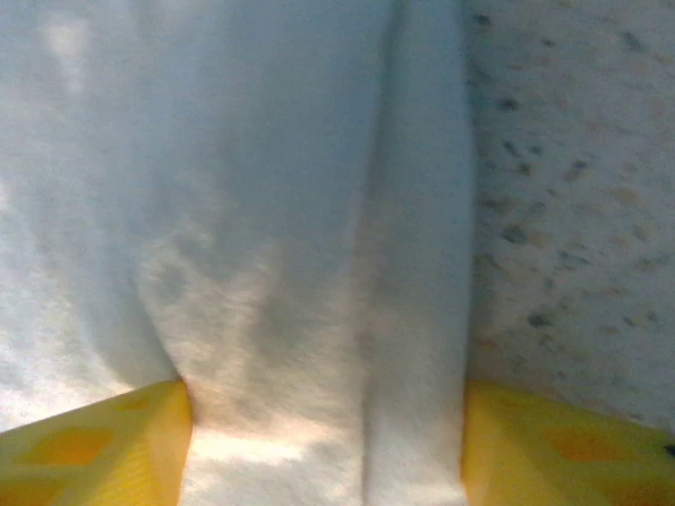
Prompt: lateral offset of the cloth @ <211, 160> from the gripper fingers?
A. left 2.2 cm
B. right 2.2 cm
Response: A.

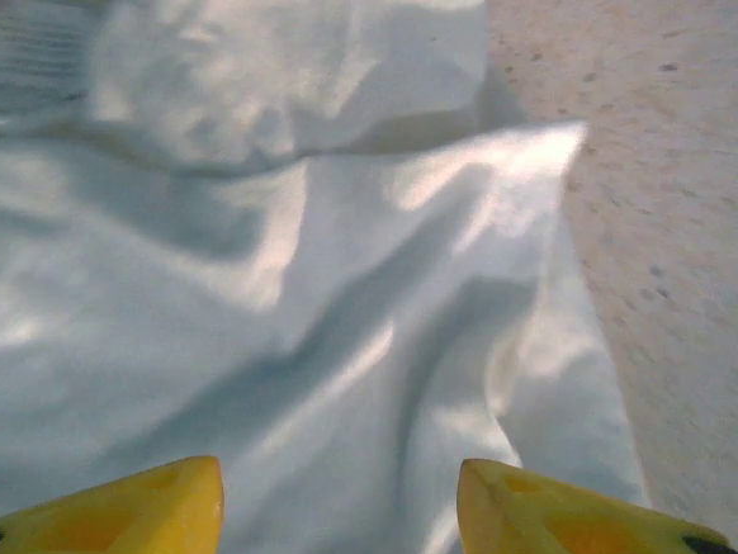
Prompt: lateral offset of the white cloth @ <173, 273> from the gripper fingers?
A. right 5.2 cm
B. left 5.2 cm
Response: B.

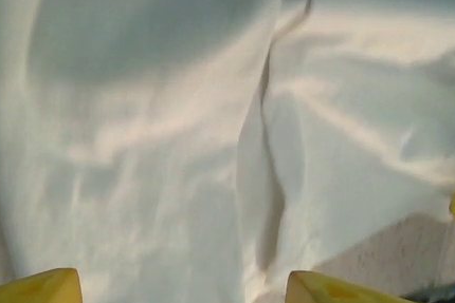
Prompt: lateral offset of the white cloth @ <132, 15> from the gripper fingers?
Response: Left 1.7 cm

